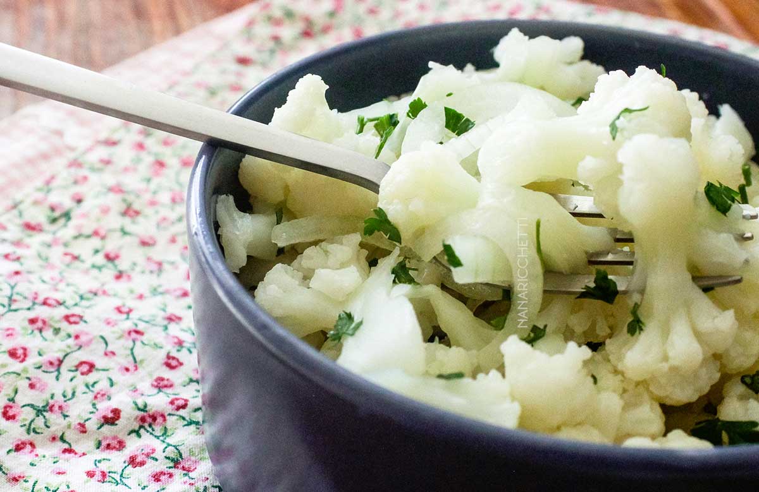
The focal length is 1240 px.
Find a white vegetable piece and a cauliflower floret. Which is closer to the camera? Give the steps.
White vegetable piece: at (243, 234), depth ≈ 26.6 cm
Cauliflower floret: at (668, 276), depth ≈ 24.0 cm
Compare the depths: 24.0 < 26.6
Closer to the camera: cauliflower floret
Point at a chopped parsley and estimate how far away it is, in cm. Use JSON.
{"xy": [539, 242], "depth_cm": 24.7}
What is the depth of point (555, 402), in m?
0.223
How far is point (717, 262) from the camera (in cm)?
24.4
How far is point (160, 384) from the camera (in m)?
0.314
